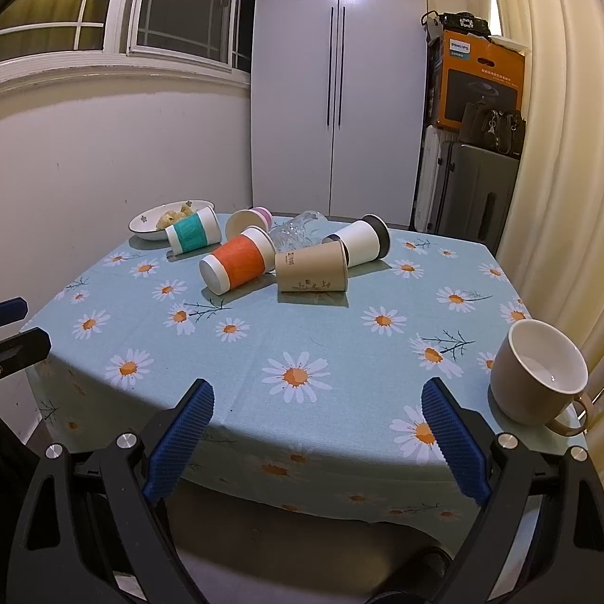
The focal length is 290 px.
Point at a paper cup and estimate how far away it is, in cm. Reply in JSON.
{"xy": [320, 267], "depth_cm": 35.3}
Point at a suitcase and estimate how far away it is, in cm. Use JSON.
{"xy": [476, 180], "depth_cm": 98.1}
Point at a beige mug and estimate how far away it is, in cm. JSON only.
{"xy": [543, 393], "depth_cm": 17.4}
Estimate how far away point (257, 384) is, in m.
0.263
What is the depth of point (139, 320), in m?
0.331
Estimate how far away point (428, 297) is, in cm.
39.2
